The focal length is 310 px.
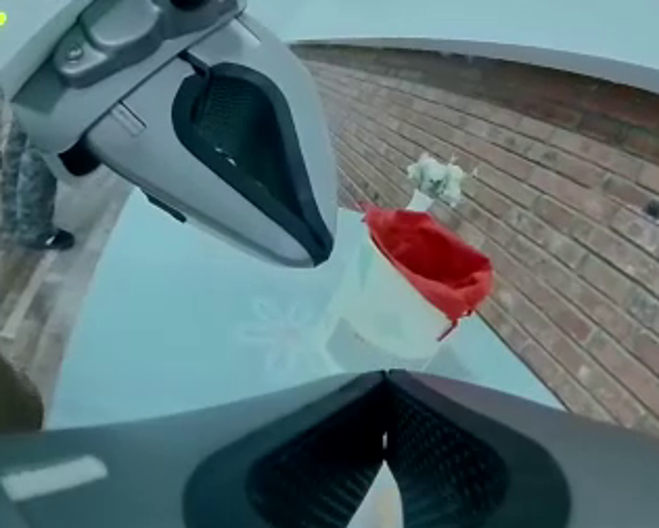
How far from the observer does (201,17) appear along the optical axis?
0.102 meters

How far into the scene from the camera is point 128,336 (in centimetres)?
35.5

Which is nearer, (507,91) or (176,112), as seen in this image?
(176,112)

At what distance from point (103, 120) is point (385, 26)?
1.551 metres

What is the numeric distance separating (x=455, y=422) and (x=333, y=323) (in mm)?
371

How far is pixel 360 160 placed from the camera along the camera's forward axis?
1457 mm

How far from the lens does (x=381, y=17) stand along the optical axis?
1263 millimetres

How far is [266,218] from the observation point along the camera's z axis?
12.7cm

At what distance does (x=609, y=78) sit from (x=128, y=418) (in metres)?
0.990

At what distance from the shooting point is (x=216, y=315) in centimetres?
44.6

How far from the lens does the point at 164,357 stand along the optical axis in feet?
1.171

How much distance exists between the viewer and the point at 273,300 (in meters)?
0.524

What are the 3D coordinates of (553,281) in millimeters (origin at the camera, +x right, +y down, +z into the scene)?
(499, 53, 606)

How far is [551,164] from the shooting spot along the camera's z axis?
2.070 ft

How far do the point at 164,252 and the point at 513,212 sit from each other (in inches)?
30.73

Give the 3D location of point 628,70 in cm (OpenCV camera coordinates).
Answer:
(57.6, -37.2, 37.7)

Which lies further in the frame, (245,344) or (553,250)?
(553,250)

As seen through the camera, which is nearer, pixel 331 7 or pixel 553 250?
pixel 553 250

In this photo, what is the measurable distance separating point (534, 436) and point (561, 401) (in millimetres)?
703

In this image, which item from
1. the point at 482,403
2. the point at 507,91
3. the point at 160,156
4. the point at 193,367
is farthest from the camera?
the point at 507,91

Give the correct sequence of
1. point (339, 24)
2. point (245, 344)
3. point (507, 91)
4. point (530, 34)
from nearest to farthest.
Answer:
point (245, 344) → point (530, 34) → point (507, 91) → point (339, 24)

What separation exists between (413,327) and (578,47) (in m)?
0.688

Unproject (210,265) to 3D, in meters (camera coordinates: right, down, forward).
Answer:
(-0.198, 0.004, 0.529)
